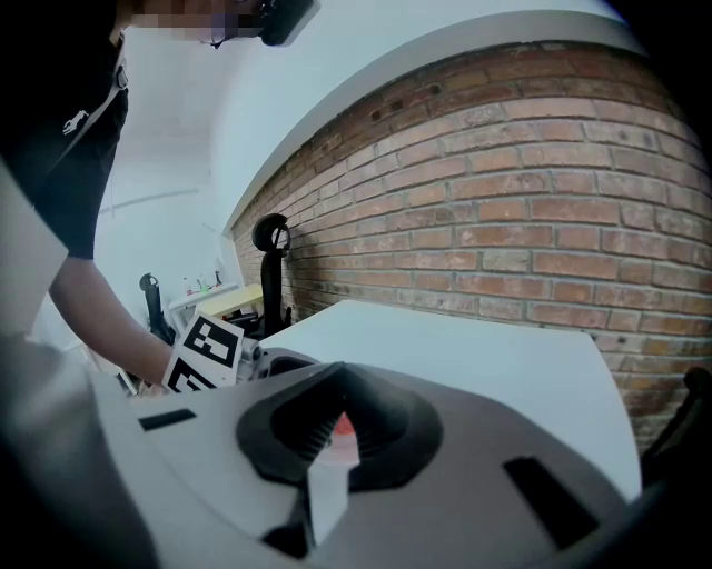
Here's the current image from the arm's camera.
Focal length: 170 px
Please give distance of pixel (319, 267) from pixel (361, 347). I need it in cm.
about 47.5 cm
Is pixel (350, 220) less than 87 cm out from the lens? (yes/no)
yes
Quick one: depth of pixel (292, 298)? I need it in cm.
about 106.2 cm
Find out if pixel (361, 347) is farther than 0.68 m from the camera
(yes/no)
no
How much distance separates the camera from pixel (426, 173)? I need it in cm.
about 36.7 cm
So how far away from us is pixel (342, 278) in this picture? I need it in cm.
about 68.5 cm
